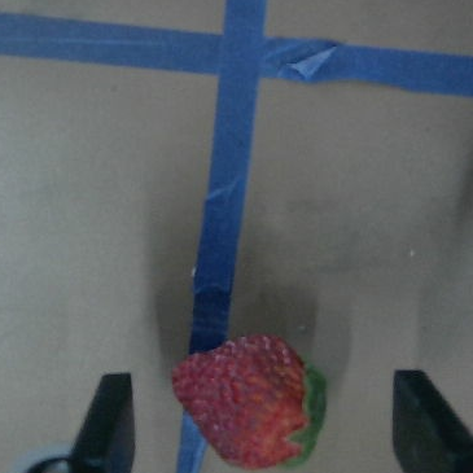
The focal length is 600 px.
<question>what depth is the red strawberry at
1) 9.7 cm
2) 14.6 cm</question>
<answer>2)</answer>
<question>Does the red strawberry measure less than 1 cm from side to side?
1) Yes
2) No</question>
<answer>2)</answer>
